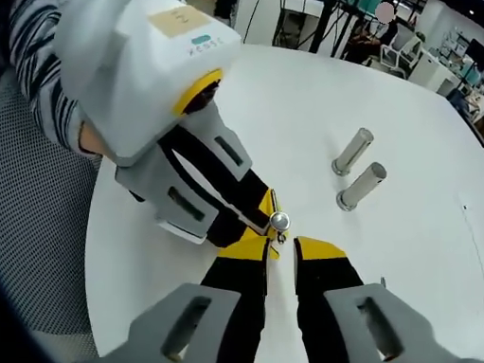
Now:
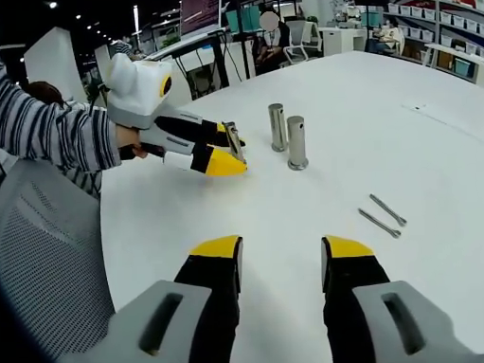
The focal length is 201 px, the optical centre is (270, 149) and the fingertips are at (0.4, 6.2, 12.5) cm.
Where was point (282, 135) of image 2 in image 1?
[352, 162]
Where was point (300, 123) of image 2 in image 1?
[380, 179]
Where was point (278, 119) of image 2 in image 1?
[360, 148]
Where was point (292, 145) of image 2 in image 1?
[356, 185]
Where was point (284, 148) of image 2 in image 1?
[343, 174]
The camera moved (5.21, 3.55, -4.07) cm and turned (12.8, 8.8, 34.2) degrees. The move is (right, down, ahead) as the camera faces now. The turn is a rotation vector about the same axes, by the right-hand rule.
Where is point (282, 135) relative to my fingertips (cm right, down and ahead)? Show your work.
Same point in image 1: (352, 162)
Lens distortion: too large to triangulate
Depth by eye ≈ 27.3 cm
Right of the camera = (x − centre x) × depth ÷ focal length = (282 − 270) × 27.3 ÷ 201 = 1.6 cm
Down from the camera = (y − centre y) × depth ÷ focal length = (135 − 149) × 27.3 ÷ 201 = -1.9 cm
From the fingertips = (right, down, depth) − fingertips = (1.6, -1.9, 27.3) − (0.4, 6.2, 12.5) = (1.2, -8.1, 14.8) cm
If I closed now, would that point be between the fingertips? no
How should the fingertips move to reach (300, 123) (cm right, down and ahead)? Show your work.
Same point in image 1: (380, 179)
Lens distortion: too large to triangulate
Depth by eye ≈ 21.5 cm
Right of the camera = (x − centre x) × depth ÷ focal length = (300 − 270) × 21.5 ÷ 201 = 3.2 cm
Down from the camera = (y − centre y) × depth ÷ focal length = (123 − 149) × 21.5 ÷ 201 = -2.8 cm
From the fingertips = (right, down, depth) − fingertips = (3.2, -2.8, 21.5) − (0.4, 6.2, 12.5) = (2.8, -9.0, 9.0) cm
If I closed now, would that point be between the fingertips? no
